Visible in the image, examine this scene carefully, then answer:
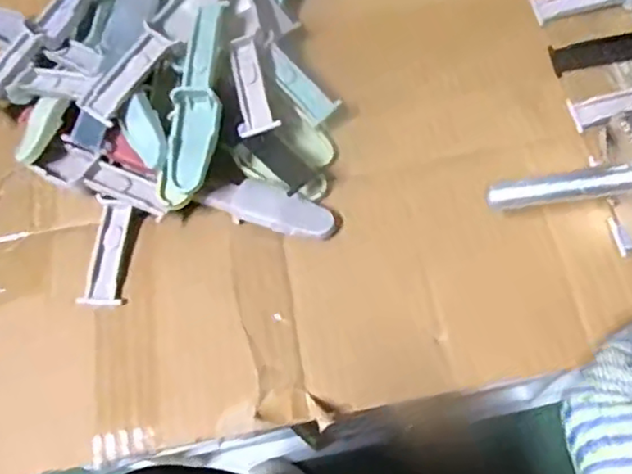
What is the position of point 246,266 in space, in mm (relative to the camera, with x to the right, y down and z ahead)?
(-35, 15, 329)

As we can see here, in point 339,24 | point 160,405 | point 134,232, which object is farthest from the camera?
point 339,24

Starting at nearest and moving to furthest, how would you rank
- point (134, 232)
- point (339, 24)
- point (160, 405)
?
point (160, 405) → point (134, 232) → point (339, 24)

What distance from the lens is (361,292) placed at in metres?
0.320

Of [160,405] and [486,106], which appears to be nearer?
[160,405]

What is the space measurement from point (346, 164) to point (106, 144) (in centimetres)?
12.7

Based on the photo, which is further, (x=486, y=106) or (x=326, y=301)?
(x=486, y=106)

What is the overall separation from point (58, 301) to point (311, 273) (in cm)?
12.5

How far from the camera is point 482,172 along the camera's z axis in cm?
33.9

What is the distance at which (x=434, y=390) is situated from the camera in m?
0.297

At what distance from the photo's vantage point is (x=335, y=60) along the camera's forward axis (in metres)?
0.378

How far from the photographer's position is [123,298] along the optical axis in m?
0.324

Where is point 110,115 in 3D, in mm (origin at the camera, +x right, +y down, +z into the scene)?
(-105, -62, 332)

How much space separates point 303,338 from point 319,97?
13.0 cm

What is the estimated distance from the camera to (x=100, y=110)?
1.086 ft

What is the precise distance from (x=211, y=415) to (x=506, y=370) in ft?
0.452

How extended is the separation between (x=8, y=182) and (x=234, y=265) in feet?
0.459

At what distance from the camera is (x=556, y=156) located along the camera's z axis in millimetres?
337

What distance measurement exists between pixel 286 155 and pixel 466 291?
0.376ft

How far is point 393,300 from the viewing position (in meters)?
0.317

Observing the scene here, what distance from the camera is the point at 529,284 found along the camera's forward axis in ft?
1.028

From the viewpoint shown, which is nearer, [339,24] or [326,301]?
[326,301]

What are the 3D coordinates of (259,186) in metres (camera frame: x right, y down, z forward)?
(-0.029, -0.027, 0.337)
